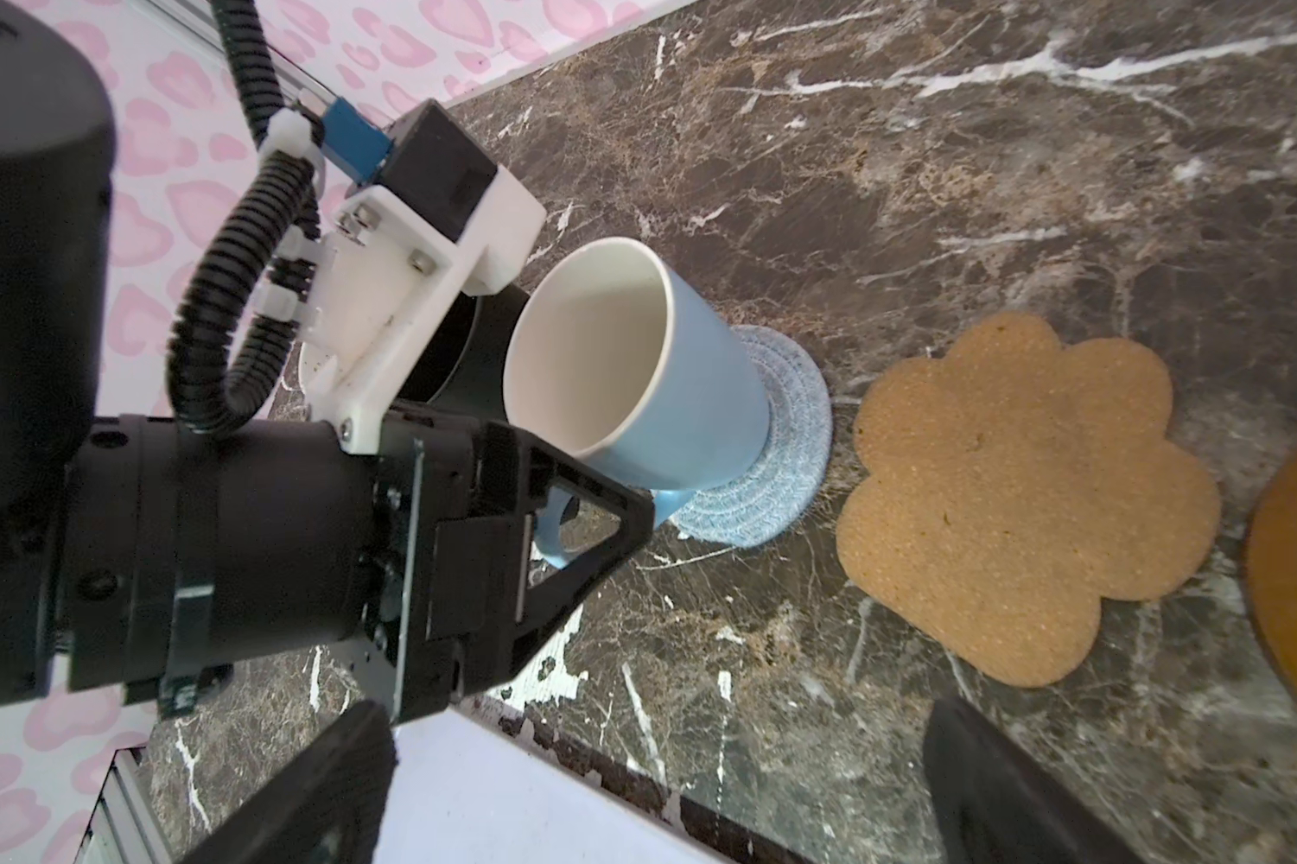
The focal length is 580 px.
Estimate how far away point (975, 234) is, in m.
0.254
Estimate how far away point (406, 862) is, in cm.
33.7
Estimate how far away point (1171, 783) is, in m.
0.172
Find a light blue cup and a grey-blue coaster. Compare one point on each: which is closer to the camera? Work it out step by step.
Light blue cup: at (664, 383), depth ≈ 19.3 cm
Grey-blue coaster: at (791, 455), depth ≈ 26.7 cm
Depths: 19.3 < 26.7
Answer: light blue cup
